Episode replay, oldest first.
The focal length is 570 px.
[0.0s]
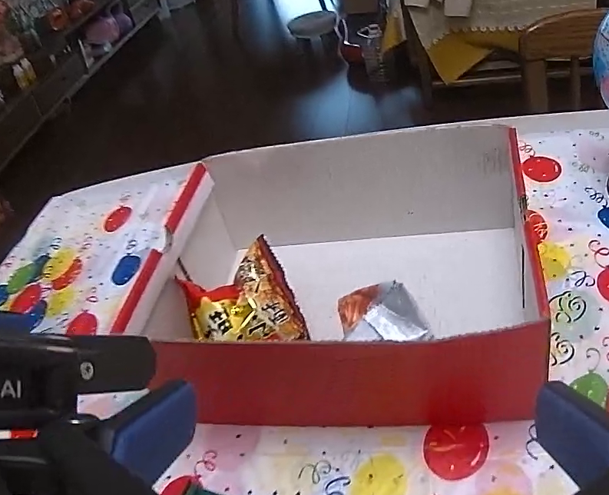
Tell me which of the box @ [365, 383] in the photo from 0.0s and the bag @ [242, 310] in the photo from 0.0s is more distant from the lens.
The more distant is the bag.
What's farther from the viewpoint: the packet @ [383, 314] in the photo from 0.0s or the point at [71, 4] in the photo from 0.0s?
Farther: the point at [71, 4] in the photo from 0.0s
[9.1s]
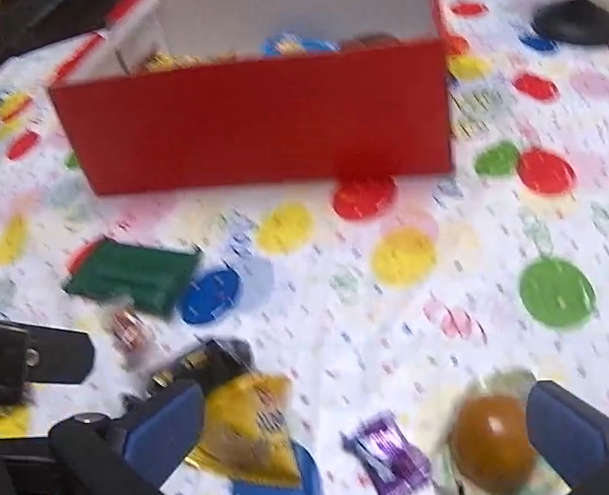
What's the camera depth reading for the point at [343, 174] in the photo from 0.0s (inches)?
Maybe 20 in.
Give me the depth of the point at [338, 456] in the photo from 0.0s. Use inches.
15 in.
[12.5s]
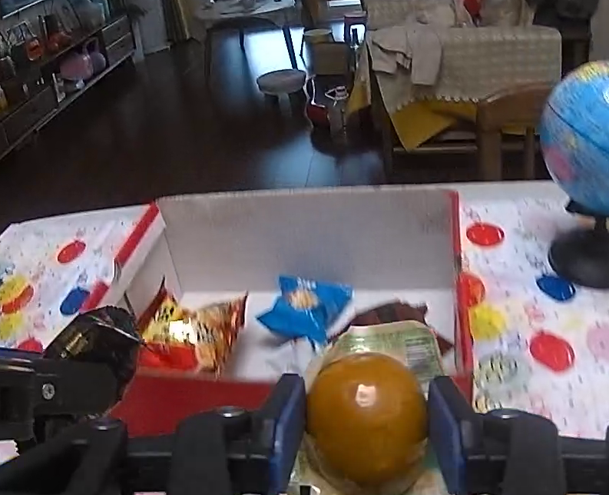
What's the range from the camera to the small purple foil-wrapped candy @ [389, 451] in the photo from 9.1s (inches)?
10 in from the camera.
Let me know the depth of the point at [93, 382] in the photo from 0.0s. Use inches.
The camera is 6 in from the point at [93, 382] in the photo from 0.0s.
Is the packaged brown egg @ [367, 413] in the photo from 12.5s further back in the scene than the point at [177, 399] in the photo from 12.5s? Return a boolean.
False
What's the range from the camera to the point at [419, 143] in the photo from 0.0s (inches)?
Close to 18 in.
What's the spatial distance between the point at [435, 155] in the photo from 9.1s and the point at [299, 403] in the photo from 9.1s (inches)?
About 7 in.
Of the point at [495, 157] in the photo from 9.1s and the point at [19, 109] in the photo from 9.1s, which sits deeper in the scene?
The farther one is the point at [19, 109] in the photo from 9.1s.
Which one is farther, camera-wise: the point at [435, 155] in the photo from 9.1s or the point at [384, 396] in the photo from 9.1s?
The farther one is the point at [435, 155] in the photo from 9.1s.
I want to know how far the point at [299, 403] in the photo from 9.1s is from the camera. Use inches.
Roughly 11 in.
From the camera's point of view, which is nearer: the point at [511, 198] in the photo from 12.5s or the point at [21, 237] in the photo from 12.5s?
That's the point at [511, 198] in the photo from 12.5s.
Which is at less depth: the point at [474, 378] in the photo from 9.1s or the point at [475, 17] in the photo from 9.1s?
The point at [474, 378] in the photo from 9.1s is nearer the lens.
